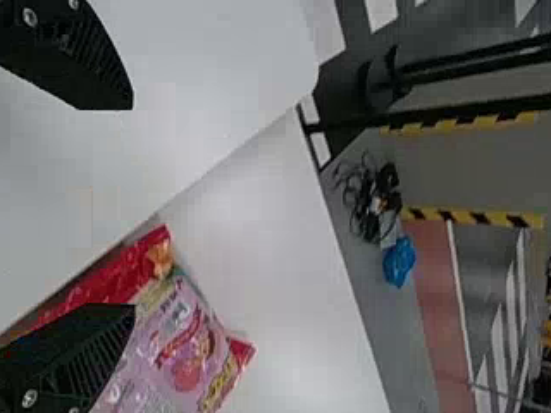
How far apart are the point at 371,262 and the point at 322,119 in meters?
0.967

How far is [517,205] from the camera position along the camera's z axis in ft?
6.675

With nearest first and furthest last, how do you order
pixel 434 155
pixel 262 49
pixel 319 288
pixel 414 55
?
1. pixel 262 49
2. pixel 319 288
3. pixel 434 155
4. pixel 414 55

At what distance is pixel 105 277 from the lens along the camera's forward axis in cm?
32.7

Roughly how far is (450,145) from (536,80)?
54.4 centimetres

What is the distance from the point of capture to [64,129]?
27.1 centimetres

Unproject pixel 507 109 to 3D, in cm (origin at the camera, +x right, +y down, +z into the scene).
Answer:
(70.4, -29.7, 113.7)

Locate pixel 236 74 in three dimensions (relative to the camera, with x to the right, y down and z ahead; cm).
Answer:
(-4.1, -14.0, 39.6)

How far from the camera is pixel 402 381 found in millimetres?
2788

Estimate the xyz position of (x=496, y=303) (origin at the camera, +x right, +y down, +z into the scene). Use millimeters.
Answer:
(3128, 1378, 5300)

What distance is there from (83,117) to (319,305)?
446 millimetres

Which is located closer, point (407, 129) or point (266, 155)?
point (266, 155)

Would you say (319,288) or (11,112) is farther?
(319,288)

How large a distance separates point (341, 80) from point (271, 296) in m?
1.673

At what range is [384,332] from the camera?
2.503 meters

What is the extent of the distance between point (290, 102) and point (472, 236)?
4.211m

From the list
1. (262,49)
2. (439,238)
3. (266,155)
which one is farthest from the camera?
(439,238)

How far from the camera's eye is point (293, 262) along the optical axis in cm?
53.9

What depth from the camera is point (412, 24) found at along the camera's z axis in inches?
101.51

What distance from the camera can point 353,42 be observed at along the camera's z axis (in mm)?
2015

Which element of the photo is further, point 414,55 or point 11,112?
point 414,55

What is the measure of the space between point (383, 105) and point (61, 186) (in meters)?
2.196

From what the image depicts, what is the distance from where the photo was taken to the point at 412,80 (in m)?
2.016
